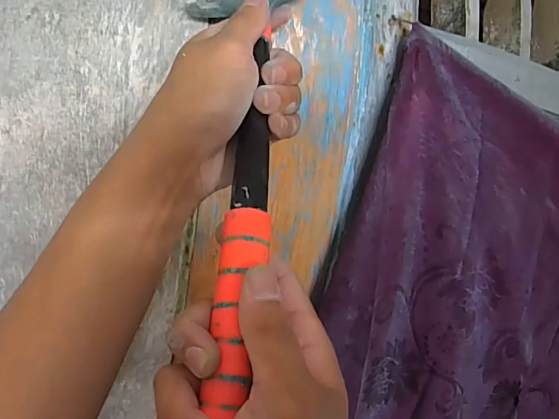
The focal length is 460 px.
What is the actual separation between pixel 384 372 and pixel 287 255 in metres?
0.153

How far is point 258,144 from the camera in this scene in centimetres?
23.6

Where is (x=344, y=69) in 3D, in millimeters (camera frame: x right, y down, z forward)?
(59, -112, 361)

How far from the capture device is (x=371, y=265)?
362mm

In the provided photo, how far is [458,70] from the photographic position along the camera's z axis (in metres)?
0.351

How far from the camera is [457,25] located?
40.9cm

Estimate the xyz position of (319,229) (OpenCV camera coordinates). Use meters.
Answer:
(0.035, 0.016, 0.389)

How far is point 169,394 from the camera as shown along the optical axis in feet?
0.585

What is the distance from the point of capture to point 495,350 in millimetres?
415

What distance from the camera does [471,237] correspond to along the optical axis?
0.382m

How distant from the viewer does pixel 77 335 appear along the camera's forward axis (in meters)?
0.204

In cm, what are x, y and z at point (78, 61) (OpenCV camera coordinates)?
(-14.9, -11.8, 31.7)

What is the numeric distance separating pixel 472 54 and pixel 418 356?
0.912ft

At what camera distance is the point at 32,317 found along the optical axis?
19.7 cm
